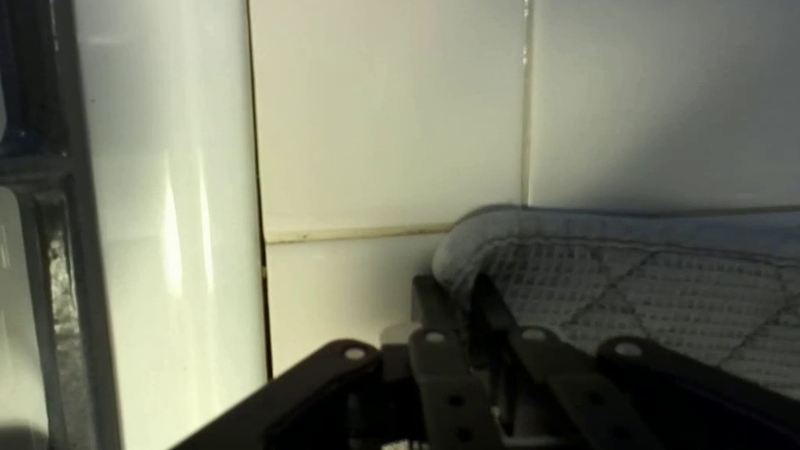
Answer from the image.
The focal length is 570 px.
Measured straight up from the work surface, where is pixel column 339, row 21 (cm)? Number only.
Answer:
0.0
